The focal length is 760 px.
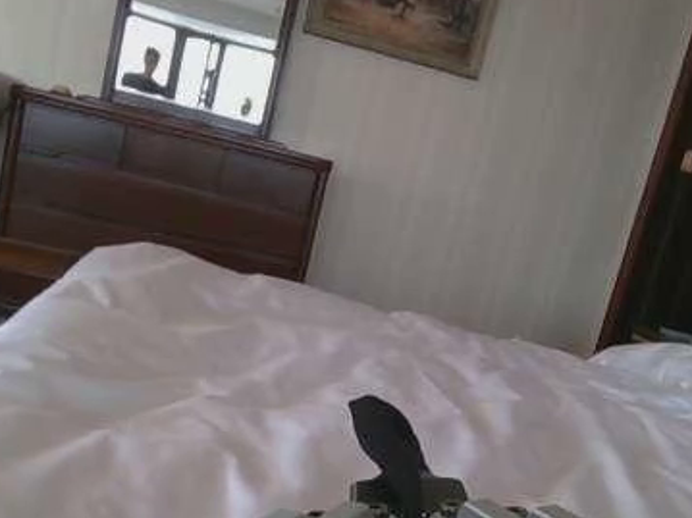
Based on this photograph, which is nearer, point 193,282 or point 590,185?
point 193,282

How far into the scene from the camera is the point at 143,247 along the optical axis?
133.3 centimetres

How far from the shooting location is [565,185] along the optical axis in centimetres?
361.8

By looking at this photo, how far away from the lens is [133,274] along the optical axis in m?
1.076

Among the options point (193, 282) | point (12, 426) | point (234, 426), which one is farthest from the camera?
point (193, 282)

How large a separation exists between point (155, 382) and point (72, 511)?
29.2 cm

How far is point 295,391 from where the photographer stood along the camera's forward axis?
80.1 cm

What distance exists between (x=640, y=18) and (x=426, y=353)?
2.967 meters

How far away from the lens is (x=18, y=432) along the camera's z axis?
0.488 m

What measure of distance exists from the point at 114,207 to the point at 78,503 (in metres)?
2.542

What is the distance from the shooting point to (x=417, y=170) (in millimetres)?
3504

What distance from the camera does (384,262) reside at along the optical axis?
3.545 meters

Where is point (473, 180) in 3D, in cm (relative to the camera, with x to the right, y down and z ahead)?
(58.9, -36.0, 355.1)

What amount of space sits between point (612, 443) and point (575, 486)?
0.234 m

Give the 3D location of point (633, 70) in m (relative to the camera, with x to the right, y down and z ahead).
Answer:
(1.338, -0.875, 3.586)

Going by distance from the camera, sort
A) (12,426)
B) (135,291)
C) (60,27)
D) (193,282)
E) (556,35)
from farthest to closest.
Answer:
(556,35) > (60,27) > (193,282) > (135,291) > (12,426)

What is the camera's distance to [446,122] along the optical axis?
11.460ft

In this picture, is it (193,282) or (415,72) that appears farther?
(415,72)

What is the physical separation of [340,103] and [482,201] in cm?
79.8

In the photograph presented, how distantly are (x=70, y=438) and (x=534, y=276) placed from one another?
10.925 feet

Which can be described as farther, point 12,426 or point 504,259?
point 504,259

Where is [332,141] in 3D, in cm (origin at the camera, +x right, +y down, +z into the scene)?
(-5.8, -51.5, 342.6)

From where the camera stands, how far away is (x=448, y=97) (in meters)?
3.476
